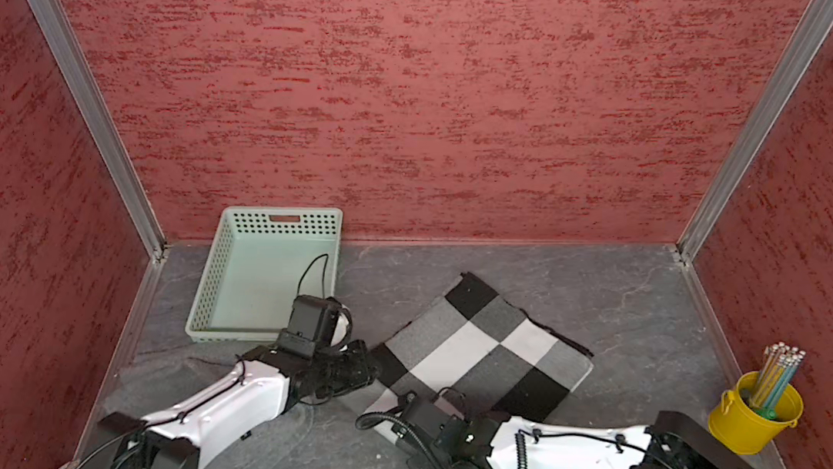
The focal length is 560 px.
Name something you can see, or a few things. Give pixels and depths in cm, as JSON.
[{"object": "colored pencils bundle", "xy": [779, 363], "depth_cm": 84.8}]
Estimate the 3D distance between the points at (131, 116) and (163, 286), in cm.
34.0
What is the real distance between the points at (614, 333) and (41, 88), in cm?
108.5
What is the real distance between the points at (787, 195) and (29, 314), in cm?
126.1
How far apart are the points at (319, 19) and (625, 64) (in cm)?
51.3
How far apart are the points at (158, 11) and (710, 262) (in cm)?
116.9
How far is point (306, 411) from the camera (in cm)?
93.5
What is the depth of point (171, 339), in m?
1.075
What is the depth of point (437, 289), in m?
1.158
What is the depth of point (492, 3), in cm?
85.9
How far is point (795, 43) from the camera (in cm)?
90.4
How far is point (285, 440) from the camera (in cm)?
92.2
